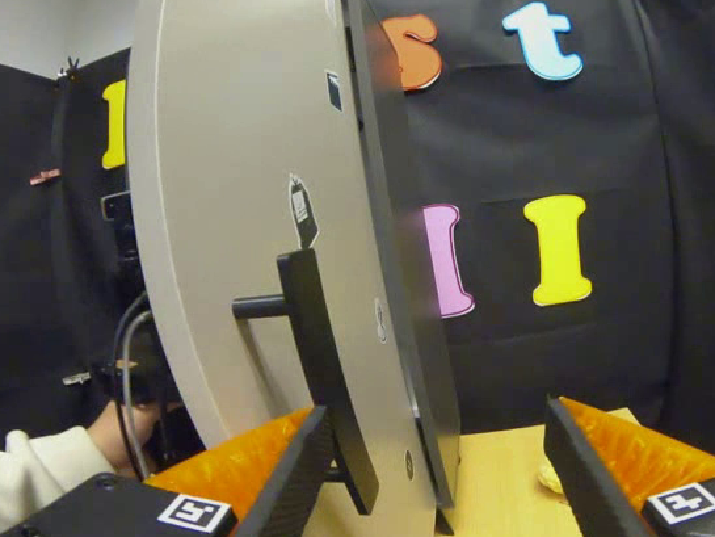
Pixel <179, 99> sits 0.12 metres from the camera.
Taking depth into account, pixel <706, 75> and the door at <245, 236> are 0.91 metres apart.
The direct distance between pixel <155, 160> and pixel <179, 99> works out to 0.03 metres.
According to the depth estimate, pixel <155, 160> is 0.11 metres from the camera.
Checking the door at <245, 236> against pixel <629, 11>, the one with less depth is the door at <245, 236>.
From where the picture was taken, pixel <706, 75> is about 0.53 metres away.
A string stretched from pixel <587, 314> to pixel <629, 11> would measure 0.86 metres.
